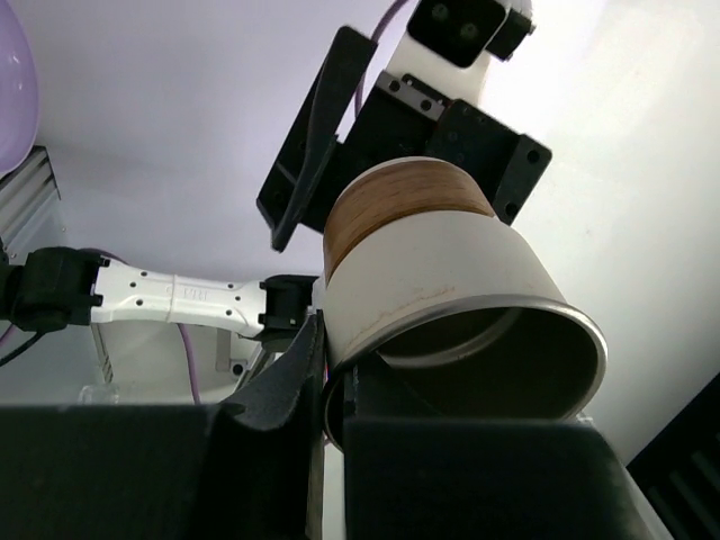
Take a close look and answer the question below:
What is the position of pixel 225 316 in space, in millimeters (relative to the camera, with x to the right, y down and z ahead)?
(-162, 53, 537)

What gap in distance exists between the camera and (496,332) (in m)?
0.160

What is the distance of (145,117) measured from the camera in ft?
2.196

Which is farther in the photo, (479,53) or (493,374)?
(479,53)

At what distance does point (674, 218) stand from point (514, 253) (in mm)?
1126

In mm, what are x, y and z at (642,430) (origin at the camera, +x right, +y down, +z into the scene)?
(1047, 579, 1602)

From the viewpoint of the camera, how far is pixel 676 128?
2.814ft

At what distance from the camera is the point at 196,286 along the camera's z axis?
532mm

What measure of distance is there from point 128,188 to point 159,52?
9.15 inches

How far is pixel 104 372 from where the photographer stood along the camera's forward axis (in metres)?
0.971

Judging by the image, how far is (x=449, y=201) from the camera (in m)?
0.132

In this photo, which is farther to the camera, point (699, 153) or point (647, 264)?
point (647, 264)

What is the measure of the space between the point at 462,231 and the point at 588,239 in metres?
1.032

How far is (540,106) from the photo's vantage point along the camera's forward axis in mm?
795

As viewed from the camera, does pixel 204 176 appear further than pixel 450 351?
Yes

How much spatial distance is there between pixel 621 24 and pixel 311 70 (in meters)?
0.524

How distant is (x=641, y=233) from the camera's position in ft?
3.340
